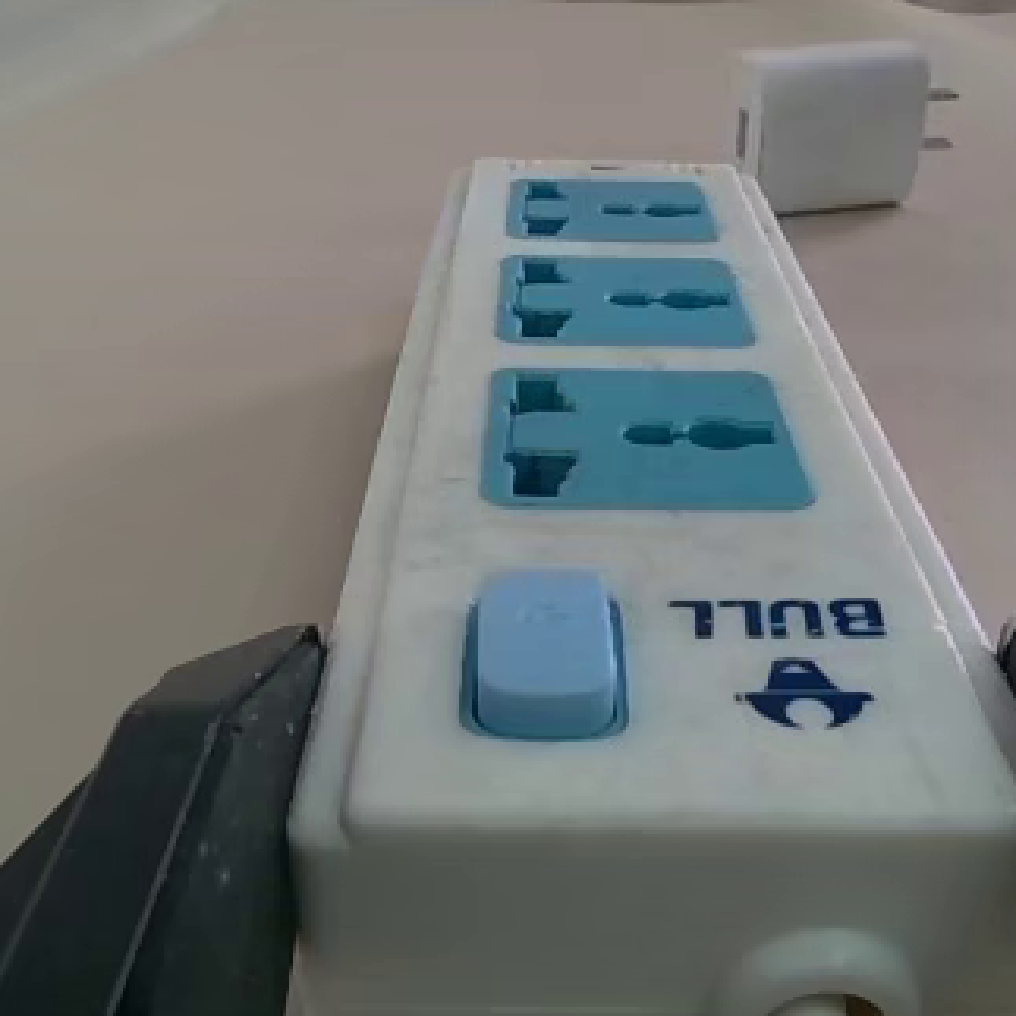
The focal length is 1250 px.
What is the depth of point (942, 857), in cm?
8.5
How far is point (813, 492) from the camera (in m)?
0.13
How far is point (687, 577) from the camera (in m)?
0.11
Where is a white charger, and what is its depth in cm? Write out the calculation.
Location: (841, 127)
Edges: (741, 135), (926, 120)
Span in pixels = √((926 - 741)² + (135 - 120)²) = 186 px
Real span ≈ 4.7 cm
Depth = focal length · real span / span in pixels = 1250 · 4.7 / 186 = 31.6 cm
